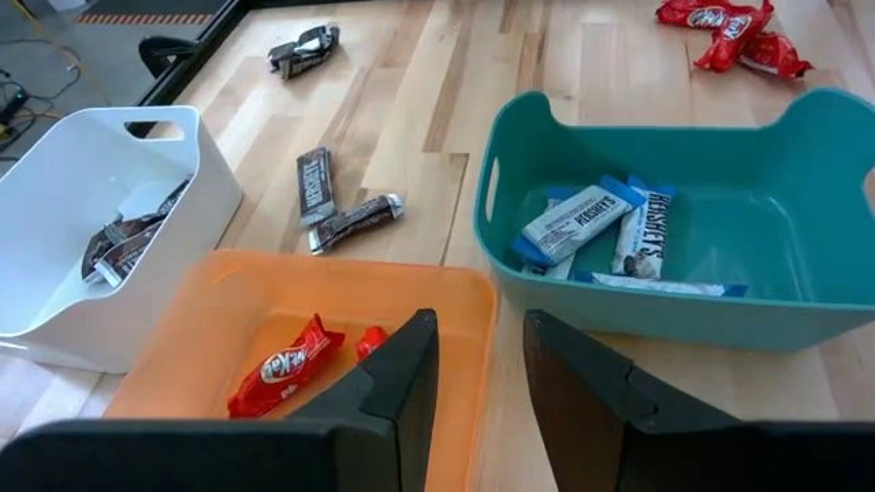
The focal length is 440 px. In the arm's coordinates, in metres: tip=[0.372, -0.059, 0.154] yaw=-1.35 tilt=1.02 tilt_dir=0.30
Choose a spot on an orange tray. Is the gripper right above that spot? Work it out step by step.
Orange tray: pixel (328, 315)
Going straight down, the gripper lands at: (500, 469)
Offset right in the picture ≈ -0.102 m
Offset up in the picture ≈ 0.089 m
Picture right, in the arm's axes = (cos(yaw), sin(yaw)) = (cos(-1.35), sin(-1.35)) = (0.219, -0.976)
Picture up, in the arm's axes = (-sin(yaw), cos(yaw)) = (0.976, 0.219)
Move = offset right · picture right + offset up · picture up = -0.102 · (0.219, -0.976) + 0.089 · (0.976, 0.219) = (0.065, 0.119) m
Target = tip + move = (0.372, -0.059) + (0.065, 0.119) = (0.437, 0.060) m
Length of the move = √(0.065² + 0.119²) = 0.136 m
Lined up (within 0.02 m)? 0.136 ≥ 0.02, so no
